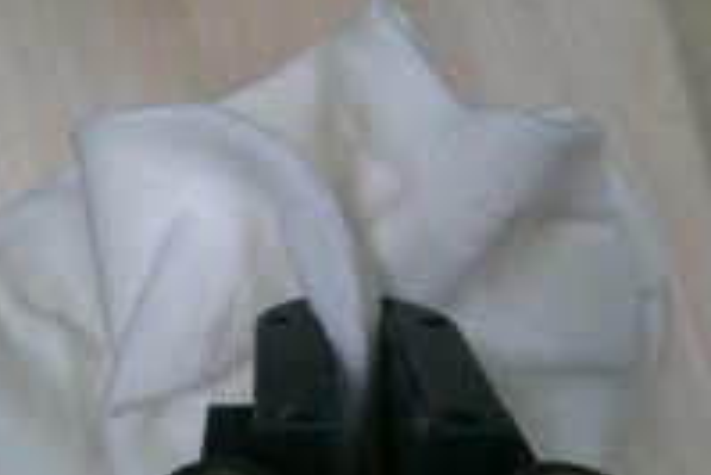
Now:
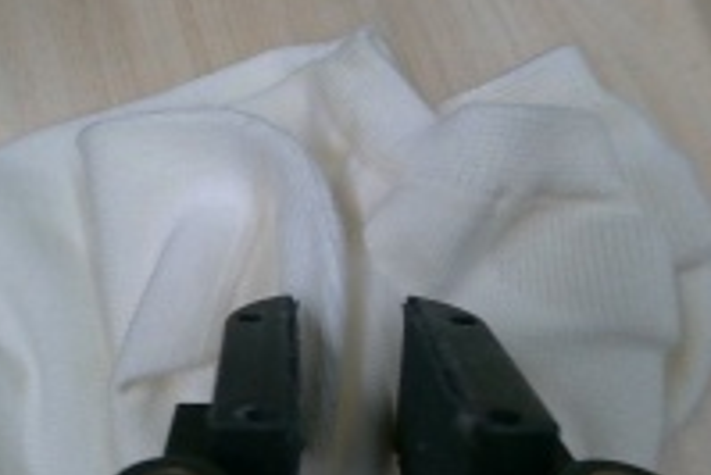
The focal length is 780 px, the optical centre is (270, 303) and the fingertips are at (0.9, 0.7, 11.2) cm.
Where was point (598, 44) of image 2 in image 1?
[593, 93]
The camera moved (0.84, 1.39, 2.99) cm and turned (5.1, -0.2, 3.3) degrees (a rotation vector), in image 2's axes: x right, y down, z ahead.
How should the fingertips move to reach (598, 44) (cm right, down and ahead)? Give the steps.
Match in image 1: (593, 93)
Lens distortion: small
With the camera's turn undone = (593, 93) rotated by (-5.1, 0.2, -3.3) degrees = (579, 148)
Disparity in y = 148 − 44 = 104 px
Pixels from centre = 148 − 303 = -155 px
Depth = (focal length × move down − pixels from centre × move ahead) ÷ disparity = (780 × 1.39 − (-155) × 2.99) ÷ 104 = (1084.2 − (-463.45)) ÷ 104 = 1547.65 ÷ 104 = 14.9 cm
Right of the camera = (x − centre x) × depth ÷ focal length = (598 − 270) × 14.9 ÷ 780 = 6.3 cm
Down from the camera = (y − centre y) × depth ÷ focal length = (44 − 303) × 14.9 ÷ 780 = -4.9 cm
Offset = (right, down, depth) − fingertips = (6.3, -4.9, 14.9) − (0.9, 0.7, 11.2) = (5.4, -5.6, 3.7) cm
Would closing now pinch that exact spot? no
